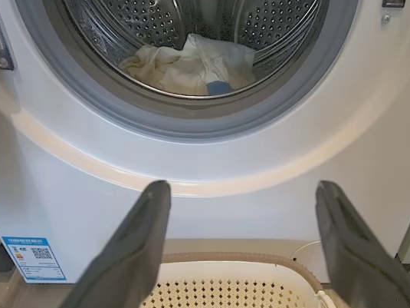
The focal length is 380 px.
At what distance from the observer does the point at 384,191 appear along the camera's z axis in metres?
0.467

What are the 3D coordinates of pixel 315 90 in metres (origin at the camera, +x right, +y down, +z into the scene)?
(0.124, -0.069, 0.406)

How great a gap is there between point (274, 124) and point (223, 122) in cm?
6.1

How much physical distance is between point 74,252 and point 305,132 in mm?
391

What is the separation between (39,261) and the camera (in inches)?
24.21

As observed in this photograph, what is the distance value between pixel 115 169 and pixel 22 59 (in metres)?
0.166

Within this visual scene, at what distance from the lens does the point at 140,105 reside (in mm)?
448

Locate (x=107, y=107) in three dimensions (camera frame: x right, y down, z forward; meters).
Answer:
(-0.110, -0.053, 0.440)

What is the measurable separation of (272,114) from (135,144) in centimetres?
17.0

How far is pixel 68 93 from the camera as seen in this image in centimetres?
43.2

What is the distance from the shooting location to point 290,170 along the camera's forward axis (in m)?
0.464

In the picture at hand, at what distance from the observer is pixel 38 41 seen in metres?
0.392

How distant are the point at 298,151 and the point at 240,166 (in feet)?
0.253

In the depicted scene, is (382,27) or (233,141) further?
(233,141)

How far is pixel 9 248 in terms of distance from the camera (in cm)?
59.7

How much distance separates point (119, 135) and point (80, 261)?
0.249 meters

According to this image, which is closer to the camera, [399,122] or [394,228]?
[399,122]

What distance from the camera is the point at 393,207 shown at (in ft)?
1.590

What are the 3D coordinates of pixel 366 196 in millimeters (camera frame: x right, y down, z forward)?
(213, 57, 474)

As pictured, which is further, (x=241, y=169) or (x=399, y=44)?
(x=241, y=169)

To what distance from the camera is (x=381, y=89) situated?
1.269 ft
